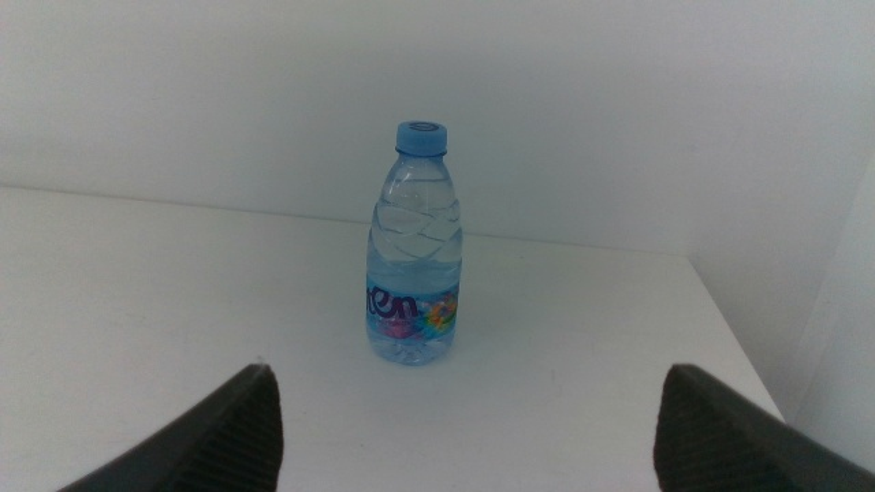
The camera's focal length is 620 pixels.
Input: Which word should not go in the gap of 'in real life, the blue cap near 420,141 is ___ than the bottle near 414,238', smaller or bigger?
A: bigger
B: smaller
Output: A
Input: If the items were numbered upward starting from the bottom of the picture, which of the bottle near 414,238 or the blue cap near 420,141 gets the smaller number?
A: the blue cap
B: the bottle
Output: B
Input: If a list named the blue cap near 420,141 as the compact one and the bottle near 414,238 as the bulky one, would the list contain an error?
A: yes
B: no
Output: B
